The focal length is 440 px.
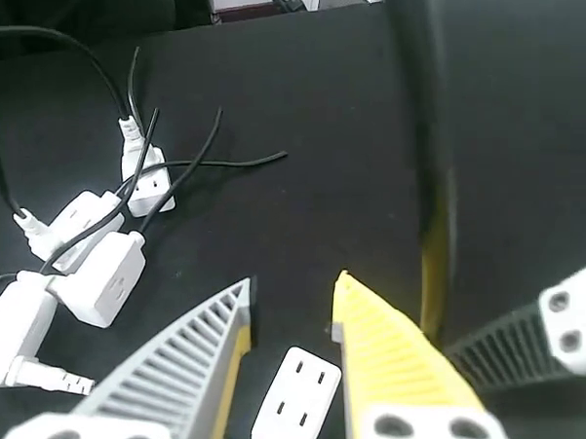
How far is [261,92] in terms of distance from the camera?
1.250 feet

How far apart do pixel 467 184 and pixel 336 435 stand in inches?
7.99

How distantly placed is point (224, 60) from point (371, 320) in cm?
35.6

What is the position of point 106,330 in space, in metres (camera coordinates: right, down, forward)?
(-0.104, 0.062, 0.248)

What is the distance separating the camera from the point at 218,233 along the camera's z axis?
29.1cm

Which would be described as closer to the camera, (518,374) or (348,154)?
(518,374)

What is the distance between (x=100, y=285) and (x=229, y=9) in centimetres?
143.5

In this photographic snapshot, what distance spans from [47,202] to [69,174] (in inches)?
1.08

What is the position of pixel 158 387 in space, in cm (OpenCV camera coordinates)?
(-2.5, 3.2, 8.4)

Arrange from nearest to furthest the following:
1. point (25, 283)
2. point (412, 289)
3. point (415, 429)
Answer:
point (415, 429) → point (25, 283) → point (412, 289)

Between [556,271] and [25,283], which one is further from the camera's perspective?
[556,271]

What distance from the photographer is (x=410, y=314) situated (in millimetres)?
268

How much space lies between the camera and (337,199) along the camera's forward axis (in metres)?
0.317

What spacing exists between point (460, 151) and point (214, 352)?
0.311 metres

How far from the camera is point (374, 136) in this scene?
35.8 cm

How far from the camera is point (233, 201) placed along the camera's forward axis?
0.308m

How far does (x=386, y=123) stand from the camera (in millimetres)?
369

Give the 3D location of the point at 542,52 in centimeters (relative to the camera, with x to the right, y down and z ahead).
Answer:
(25.0, -16.8, 45.1)

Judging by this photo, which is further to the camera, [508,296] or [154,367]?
[508,296]

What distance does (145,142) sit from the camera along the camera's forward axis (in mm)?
281

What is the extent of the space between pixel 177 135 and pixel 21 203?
0.118m

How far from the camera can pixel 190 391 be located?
3.28 inches

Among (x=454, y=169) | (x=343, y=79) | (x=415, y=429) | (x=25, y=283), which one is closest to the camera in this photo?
(x=415, y=429)
